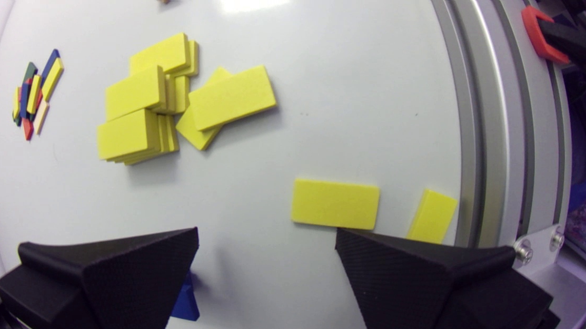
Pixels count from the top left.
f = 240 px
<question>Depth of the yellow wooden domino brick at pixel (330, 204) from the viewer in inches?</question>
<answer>4.3 inches</answer>
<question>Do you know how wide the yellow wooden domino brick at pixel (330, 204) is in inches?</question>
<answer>0.8 inches</answer>
